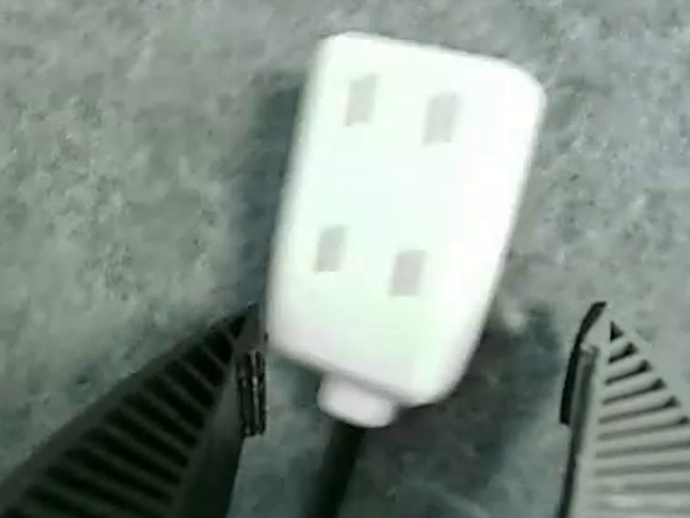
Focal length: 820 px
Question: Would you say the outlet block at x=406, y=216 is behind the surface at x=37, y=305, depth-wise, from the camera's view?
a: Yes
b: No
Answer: b: No

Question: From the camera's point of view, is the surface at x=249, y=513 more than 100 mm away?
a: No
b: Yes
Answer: b: Yes

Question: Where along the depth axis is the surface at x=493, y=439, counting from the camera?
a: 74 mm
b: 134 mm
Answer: b: 134 mm

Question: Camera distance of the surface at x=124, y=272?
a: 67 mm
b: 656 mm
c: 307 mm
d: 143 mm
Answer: d: 143 mm

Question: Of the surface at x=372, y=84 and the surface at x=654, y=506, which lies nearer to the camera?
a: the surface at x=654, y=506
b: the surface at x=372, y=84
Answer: a: the surface at x=654, y=506

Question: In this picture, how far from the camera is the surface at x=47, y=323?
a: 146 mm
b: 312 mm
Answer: a: 146 mm

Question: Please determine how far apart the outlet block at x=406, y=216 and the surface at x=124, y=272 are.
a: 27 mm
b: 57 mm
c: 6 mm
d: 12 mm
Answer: b: 57 mm

